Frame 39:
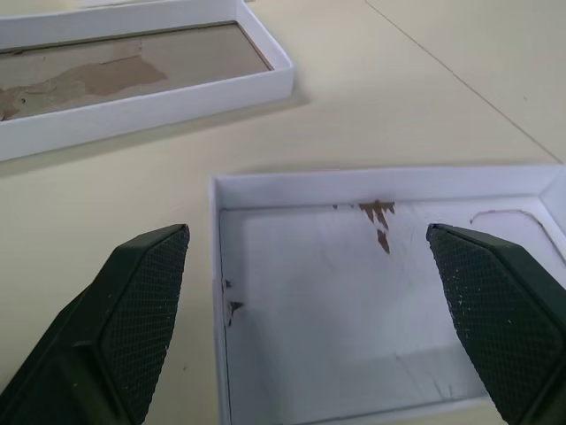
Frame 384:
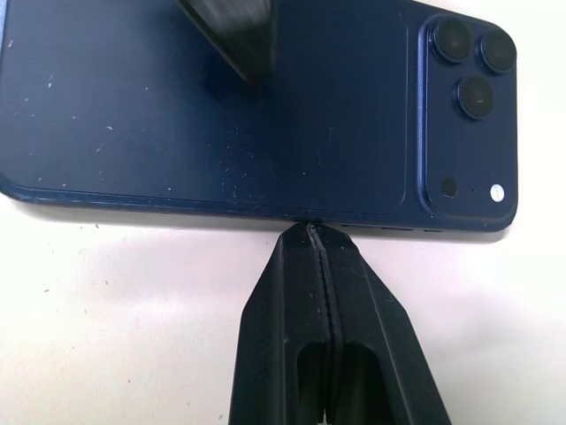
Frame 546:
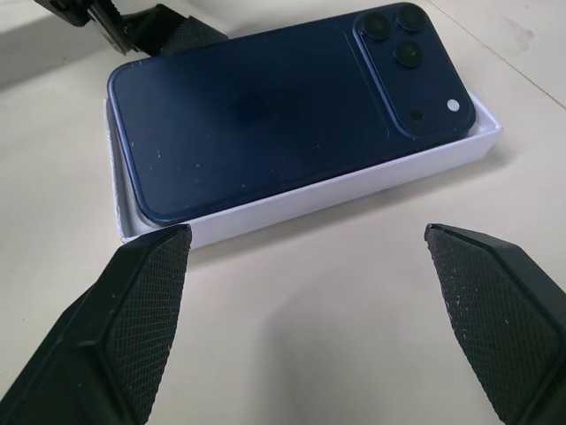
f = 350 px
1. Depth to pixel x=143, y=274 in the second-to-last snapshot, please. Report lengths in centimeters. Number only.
9.6
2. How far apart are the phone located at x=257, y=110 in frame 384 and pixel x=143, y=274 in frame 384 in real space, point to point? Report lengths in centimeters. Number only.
5.5
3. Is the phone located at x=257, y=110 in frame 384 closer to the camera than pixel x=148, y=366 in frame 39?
Nope.
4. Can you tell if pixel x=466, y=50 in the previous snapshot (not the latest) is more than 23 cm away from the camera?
Nope.
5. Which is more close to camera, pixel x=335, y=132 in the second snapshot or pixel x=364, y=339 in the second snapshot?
pixel x=364, y=339 in the second snapshot
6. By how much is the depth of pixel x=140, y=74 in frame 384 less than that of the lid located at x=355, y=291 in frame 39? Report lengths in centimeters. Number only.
7.1
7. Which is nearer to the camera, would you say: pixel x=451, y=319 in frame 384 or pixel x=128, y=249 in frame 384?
pixel x=128, y=249 in frame 384
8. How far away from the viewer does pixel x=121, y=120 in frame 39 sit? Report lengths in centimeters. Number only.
19.6
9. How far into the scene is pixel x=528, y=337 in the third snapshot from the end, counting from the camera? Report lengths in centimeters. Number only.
6.2
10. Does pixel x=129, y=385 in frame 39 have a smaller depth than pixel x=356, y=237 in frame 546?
Yep.
